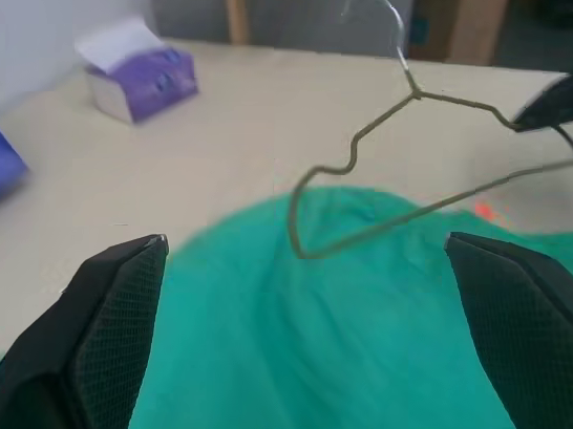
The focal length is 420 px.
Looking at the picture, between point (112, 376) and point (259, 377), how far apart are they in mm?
207

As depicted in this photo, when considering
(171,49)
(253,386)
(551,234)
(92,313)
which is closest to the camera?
(92,313)

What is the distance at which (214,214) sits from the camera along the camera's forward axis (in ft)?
1.254

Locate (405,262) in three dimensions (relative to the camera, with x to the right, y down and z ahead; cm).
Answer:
(9.2, 3.8, 32.5)

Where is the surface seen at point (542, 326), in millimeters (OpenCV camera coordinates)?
(43, 19, 70)

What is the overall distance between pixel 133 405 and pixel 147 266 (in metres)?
0.028

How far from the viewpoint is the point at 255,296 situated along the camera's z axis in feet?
1.007

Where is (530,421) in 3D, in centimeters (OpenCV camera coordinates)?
(4.3, 3.6, 7.3)

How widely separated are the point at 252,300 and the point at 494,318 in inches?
9.19

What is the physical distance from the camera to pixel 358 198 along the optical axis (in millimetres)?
382

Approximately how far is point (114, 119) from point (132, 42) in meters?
0.119

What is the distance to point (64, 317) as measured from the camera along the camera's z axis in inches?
2.52

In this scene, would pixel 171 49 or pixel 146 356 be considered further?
pixel 171 49

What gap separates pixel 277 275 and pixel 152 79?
0.346 m

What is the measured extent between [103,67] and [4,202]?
0.724 ft

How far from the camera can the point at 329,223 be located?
361mm

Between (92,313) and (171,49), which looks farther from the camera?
(171,49)

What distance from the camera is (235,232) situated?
1.167 feet

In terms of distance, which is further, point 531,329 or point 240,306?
point 240,306

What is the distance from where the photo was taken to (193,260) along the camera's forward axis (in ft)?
1.089

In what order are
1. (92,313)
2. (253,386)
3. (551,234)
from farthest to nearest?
(551,234)
(253,386)
(92,313)

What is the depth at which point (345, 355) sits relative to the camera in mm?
270

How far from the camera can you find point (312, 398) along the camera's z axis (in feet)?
0.818
